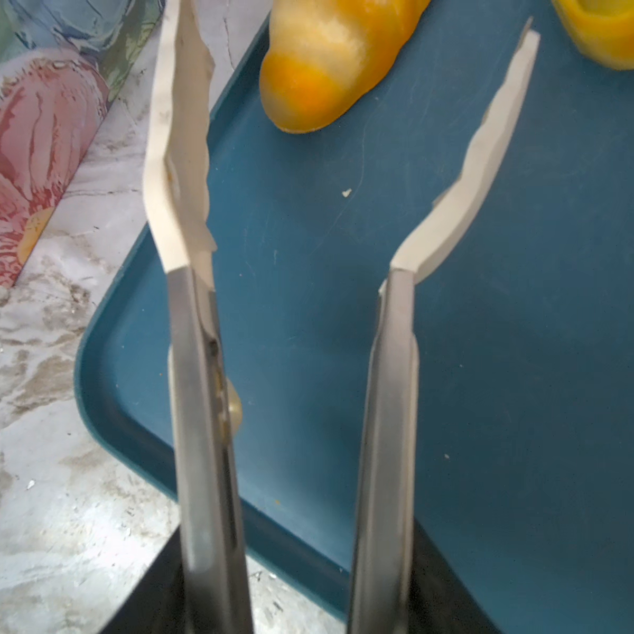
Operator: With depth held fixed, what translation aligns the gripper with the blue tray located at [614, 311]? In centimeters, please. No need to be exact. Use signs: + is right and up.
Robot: (13, 2)
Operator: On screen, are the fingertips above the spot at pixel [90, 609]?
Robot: yes
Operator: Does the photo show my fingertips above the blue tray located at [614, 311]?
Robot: no
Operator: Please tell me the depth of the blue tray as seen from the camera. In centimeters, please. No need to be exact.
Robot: 14
